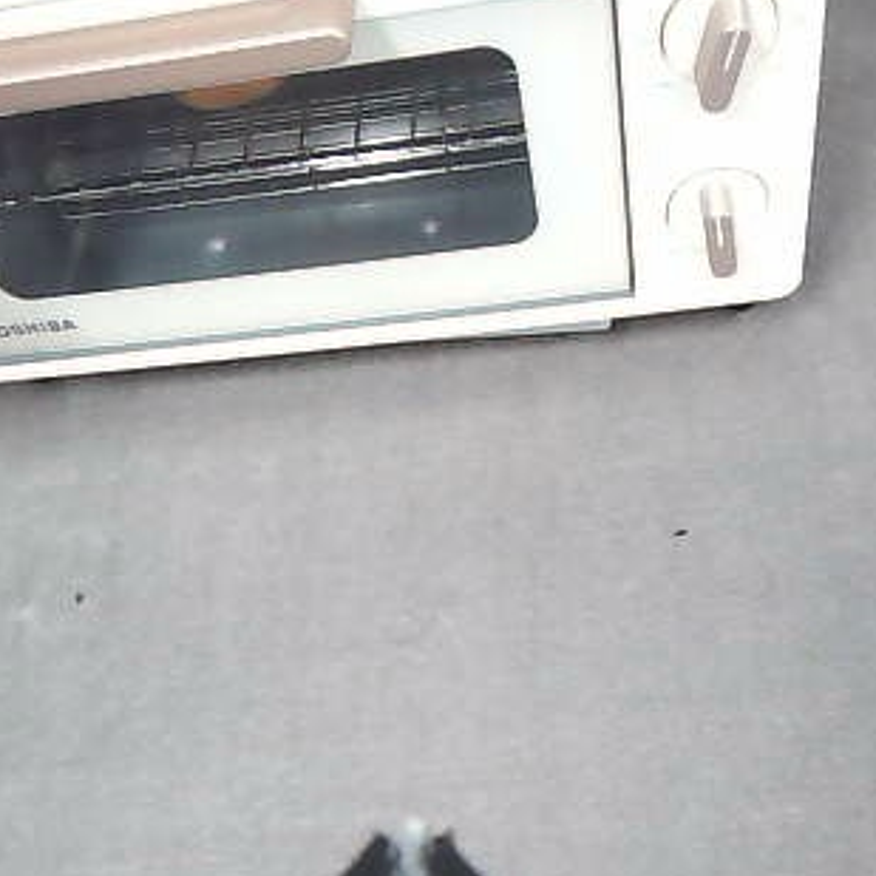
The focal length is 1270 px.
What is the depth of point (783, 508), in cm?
49.4
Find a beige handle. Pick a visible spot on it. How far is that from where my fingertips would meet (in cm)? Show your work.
Where the fingertips would meet: at (418, 863), depth: about 13.4 cm
Beige handle: at (267, 38), depth: about 38.6 cm
Ahead = object depth - fingertip depth = 38.6 - 13.4 = 25.2 cm
Right of the fingertips: about -4.5 cm
Down from the fingertips: about -20.0 cm
Total distance = sqrt(ahead^2 + right^2 + down^2) = sqrt(25.2^2 + (-4.5)^2 + (-20.0)^2) = 32.5 cm
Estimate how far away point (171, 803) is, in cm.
47.7
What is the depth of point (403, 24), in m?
0.408
